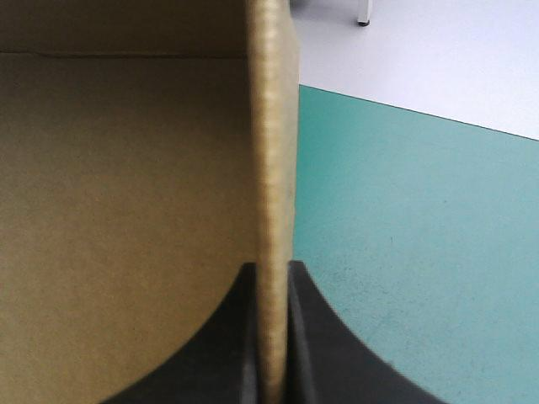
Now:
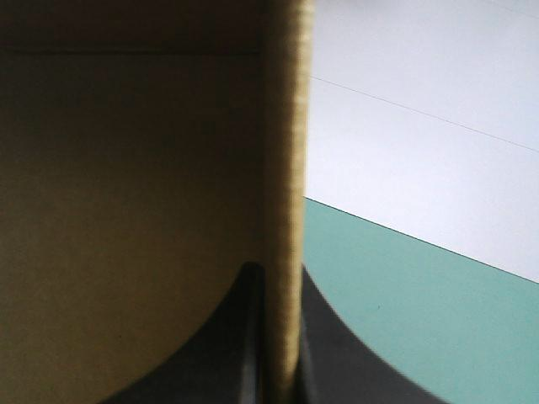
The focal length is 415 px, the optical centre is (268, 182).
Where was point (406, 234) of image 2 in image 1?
[477, 126]
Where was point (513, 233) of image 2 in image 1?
out of view
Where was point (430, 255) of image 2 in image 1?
[504, 145]
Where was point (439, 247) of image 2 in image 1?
[517, 136]
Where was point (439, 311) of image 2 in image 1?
[506, 201]
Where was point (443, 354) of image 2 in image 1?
[504, 242]
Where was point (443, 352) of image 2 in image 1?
[504, 240]
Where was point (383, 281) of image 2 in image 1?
[442, 175]
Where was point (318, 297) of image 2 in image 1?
on the gripper
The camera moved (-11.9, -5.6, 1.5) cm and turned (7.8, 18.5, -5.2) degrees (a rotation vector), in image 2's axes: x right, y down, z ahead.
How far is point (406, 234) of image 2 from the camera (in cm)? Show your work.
Same point in image 1: (477, 126)
Lens distortion: small
With the camera's turn undone = (477, 126) rotated by (-7.8, -18.5, 5.2) degrees = (329, 197)
Shift in x = 329 - 406 = -77 px
Pixels from centre = 329 - 268 = 61 px
Depth = (focal length * move right - pixels from centre * move ahead) / shift = (415 * (-11.9) - 61 * 1.5) / (-77) = (-4938.5 - 91.5) / (-77) = -5030 / (-77) = 65.3 cm
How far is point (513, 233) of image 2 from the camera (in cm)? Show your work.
Same point in image 1: out of view, so can't triangulate
Estimated depth ≈ 63.9 cm
